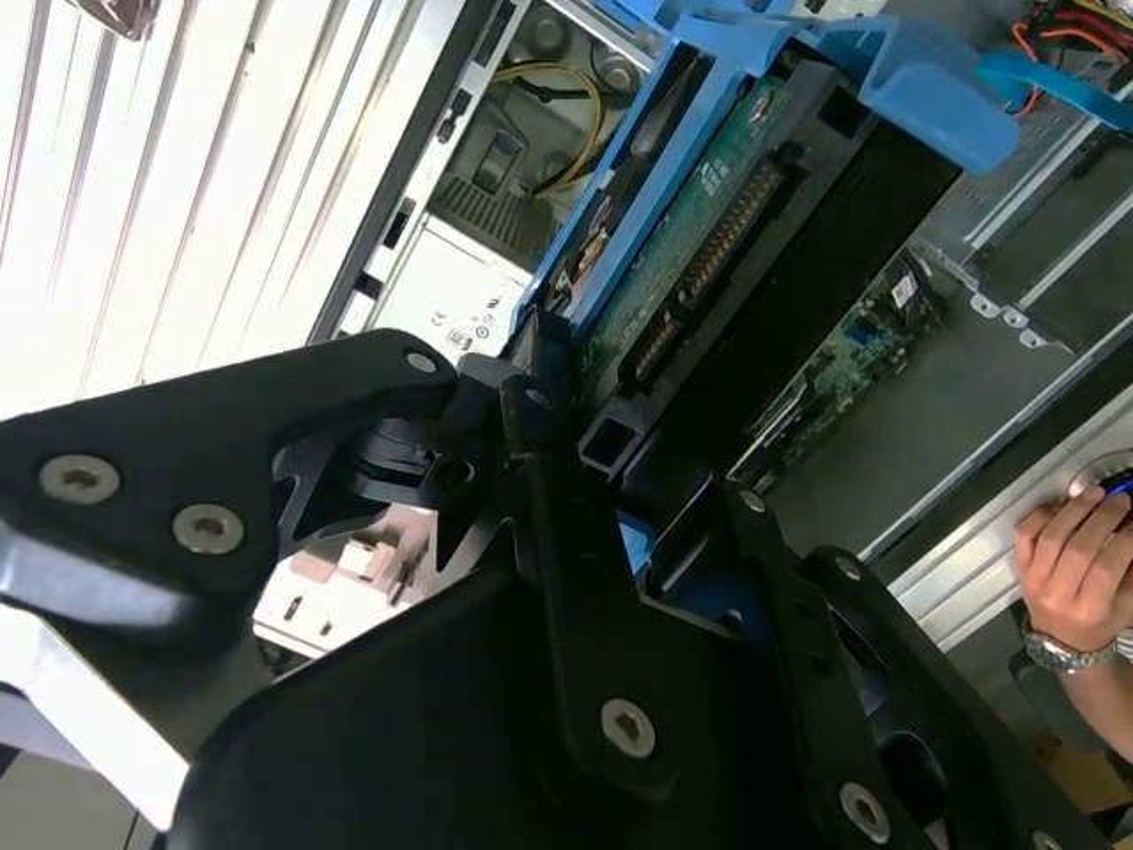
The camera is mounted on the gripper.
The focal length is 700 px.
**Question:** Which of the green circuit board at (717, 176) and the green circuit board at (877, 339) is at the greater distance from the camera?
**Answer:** the green circuit board at (877, 339)

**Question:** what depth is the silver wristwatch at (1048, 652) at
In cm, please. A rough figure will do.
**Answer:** 64 cm

